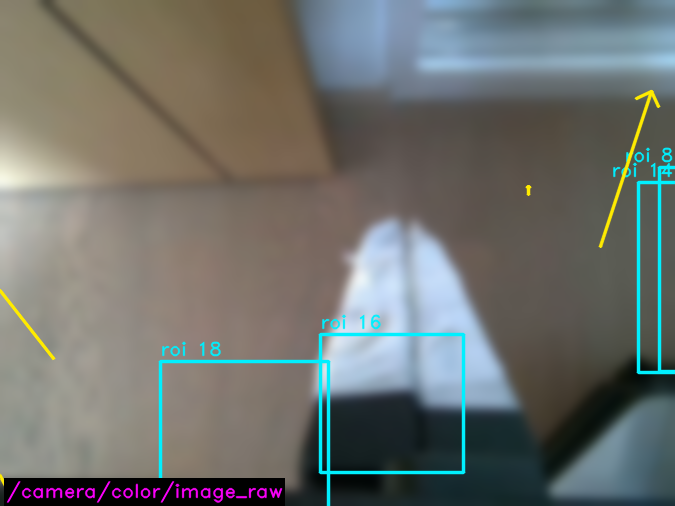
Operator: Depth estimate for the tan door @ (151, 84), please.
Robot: 42.4 cm
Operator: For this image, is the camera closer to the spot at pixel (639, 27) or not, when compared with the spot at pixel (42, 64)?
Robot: no
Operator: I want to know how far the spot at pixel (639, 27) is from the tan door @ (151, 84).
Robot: 64.2 cm
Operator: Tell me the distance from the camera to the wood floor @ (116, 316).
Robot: 70.0 cm
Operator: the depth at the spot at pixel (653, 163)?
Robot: 66.3 cm
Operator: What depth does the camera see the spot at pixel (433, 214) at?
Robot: 68.2 cm
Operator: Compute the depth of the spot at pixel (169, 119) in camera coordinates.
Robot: 49.5 cm
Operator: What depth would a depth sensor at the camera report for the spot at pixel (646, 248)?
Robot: 64.6 cm
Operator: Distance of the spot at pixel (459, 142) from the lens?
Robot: 69.4 cm
